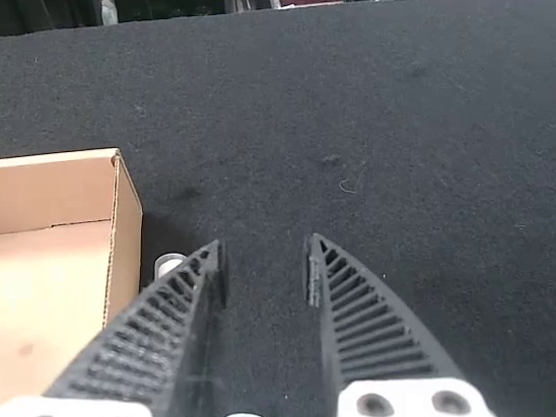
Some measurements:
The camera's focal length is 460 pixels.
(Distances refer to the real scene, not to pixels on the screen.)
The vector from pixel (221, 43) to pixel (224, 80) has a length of 4.8 centimetres.
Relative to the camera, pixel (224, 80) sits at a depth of 33.7 centimetres.
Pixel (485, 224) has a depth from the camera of 25.6 centimetres.
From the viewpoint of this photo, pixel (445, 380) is 8.5 centimetres away.
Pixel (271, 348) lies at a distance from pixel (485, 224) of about 13.6 centimetres.
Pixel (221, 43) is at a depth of 36.5 centimetres.
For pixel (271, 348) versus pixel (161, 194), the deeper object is pixel (161, 194).
